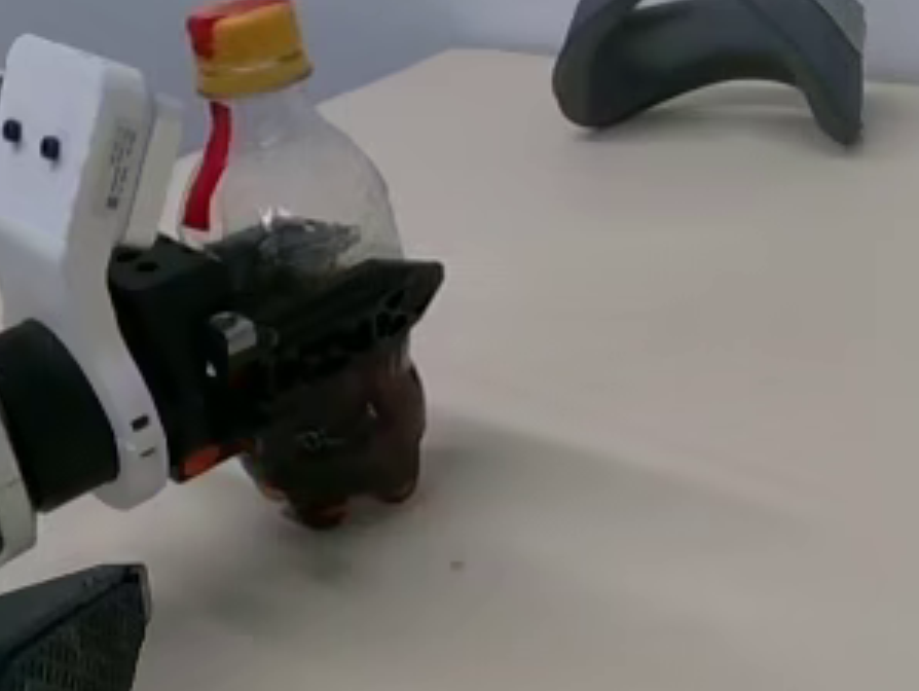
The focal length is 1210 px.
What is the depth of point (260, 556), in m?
0.39
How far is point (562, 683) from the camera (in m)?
0.33
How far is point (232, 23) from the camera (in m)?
0.32
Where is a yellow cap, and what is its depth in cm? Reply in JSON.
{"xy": [248, 47], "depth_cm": 32.5}
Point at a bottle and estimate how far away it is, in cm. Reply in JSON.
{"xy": [282, 186], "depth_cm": 33.9}
